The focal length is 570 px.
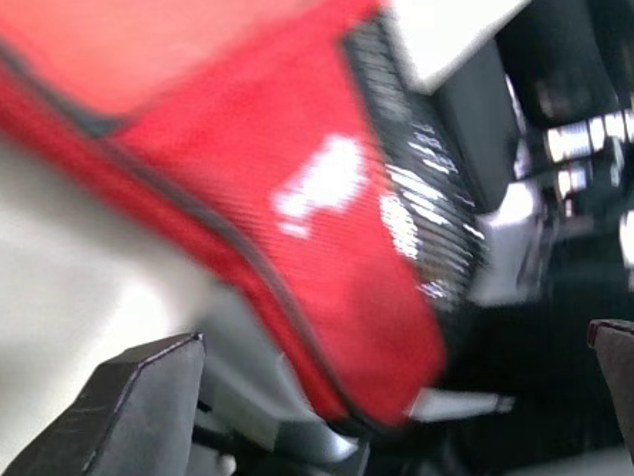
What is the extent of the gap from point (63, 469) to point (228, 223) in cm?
7.7

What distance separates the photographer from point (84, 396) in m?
0.074

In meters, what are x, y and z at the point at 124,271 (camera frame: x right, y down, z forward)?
(-0.046, 0.008, 0.136)

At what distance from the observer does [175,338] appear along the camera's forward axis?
0.328 ft

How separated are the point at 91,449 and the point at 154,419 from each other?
18mm

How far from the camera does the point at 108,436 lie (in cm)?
6.6

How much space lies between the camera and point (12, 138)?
4.64 inches

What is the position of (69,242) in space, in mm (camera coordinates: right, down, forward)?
(-55, 1, 127)

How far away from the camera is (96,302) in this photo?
131 millimetres

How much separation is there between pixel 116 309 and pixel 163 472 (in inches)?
2.33

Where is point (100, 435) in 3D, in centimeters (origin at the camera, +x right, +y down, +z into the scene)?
(-2.5, 2.3, 6.5)

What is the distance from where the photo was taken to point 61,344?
0.125 m

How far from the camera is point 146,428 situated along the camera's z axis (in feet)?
0.251

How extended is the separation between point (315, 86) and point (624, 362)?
104 millimetres

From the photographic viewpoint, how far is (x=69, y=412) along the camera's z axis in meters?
0.071

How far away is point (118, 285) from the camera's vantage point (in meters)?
0.135
